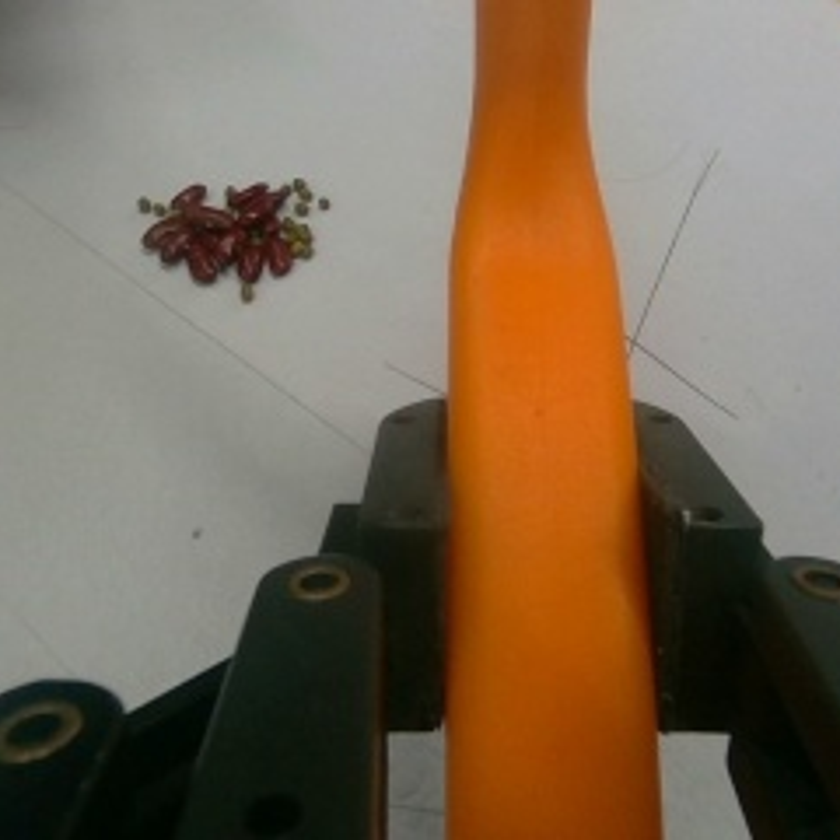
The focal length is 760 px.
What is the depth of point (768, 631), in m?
0.07
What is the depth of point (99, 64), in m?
0.32
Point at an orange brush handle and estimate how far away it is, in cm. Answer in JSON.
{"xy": [554, 754], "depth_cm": 7.5}
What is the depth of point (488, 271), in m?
0.11
